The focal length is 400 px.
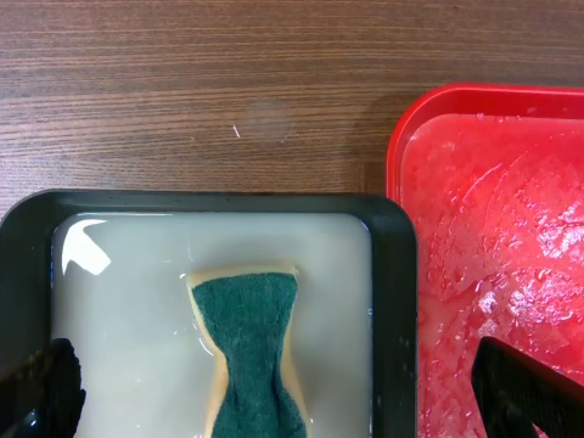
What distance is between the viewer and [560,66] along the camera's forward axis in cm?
25.3

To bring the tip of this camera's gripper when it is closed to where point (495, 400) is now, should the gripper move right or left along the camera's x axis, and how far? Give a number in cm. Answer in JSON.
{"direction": "right", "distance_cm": 4.9}

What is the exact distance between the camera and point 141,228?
204 mm

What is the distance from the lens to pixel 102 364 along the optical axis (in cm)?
20.0

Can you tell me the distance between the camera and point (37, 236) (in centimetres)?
17.8

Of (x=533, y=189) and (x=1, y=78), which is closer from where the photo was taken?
(x=1, y=78)

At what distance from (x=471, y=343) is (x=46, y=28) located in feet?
0.967

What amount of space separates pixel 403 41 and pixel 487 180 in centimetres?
9.6

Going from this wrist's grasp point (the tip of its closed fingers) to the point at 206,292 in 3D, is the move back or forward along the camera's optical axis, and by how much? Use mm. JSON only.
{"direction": "forward", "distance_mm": 87}

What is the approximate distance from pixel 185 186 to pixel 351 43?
12.6 cm

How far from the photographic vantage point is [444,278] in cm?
23.4

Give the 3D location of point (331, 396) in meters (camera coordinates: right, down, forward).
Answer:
(0.022, 0.098, 0.219)

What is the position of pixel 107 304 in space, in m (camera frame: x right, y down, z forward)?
(-0.096, 0.045, 0.201)

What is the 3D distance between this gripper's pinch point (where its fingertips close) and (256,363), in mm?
97

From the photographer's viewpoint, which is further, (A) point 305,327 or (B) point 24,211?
(A) point 305,327

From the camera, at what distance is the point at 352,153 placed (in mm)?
229

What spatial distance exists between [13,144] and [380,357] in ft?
0.736

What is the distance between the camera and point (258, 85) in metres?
0.220

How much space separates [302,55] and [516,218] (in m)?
0.160

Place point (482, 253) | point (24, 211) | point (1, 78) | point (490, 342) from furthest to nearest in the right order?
point (482, 253)
point (1, 78)
point (24, 211)
point (490, 342)

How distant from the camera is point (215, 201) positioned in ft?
0.647

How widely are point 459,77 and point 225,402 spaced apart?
0.225 m

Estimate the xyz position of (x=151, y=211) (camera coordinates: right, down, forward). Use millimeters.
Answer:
(-74, -4, 203)

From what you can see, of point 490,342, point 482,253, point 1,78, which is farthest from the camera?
point 482,253

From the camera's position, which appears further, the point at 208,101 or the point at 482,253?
the point at 482,253

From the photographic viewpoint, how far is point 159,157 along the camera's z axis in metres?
0.211

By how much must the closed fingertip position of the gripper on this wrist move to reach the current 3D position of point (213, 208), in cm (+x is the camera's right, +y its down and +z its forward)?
(-3.6, -3.9, 11.0)
